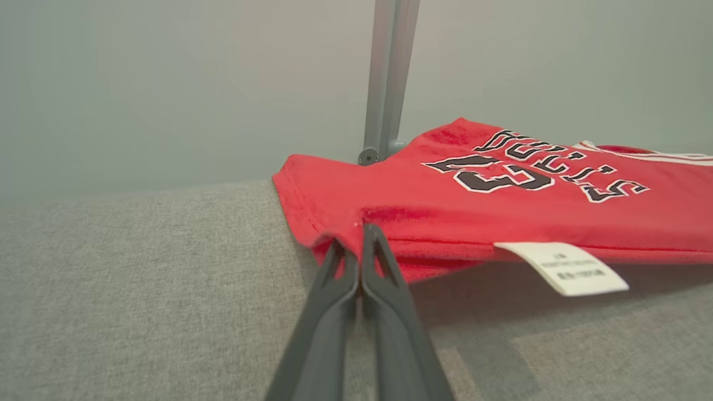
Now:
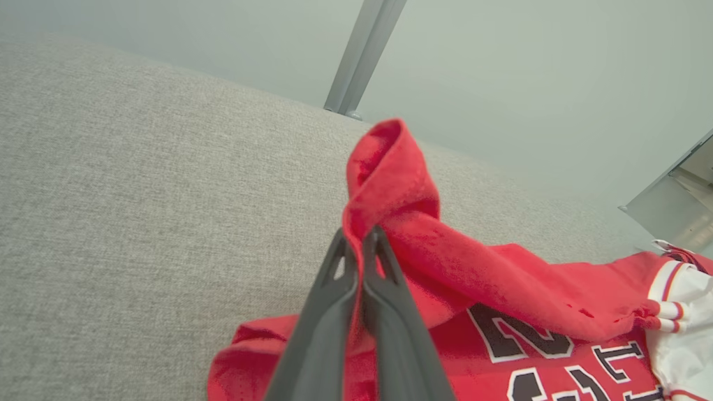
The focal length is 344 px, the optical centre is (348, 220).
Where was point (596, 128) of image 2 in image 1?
[674, 57]
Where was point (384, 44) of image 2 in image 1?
[409, 57]
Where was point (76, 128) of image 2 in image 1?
[108, 385]
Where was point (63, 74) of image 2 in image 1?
[74, 283]
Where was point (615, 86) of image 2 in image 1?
[684, 4]
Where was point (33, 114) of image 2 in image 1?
[46, 385]
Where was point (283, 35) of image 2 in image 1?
[299, 91]
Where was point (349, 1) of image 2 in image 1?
[358, 28]
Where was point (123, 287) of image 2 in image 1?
out of view
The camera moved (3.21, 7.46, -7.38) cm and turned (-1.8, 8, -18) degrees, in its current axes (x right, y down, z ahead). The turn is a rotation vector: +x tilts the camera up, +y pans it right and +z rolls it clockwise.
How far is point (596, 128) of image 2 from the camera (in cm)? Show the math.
In image 1: (674, 57)
Lens distortion: too large to triangulate
Depth by eye ≈ 78.0 cm
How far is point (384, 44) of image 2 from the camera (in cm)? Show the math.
In image 1: (409, 57)
Lens distortion: small
Without the rotation = (409, 57) rotated by (1.8, -8, 18) degrees = (410, 67)
Parallax in x = 410 - 384 = 26 px
Pixels from centre = 410 - 348 = 62 px
Depth = (focal length * move right - pixels from centre * move ahead) / parallax = (344 * 3.21 - 62 * (-7.38)) / 26 = (1104.24 - (-457.56)) / 26 = 1561.8 / 26 = 60.1 cm
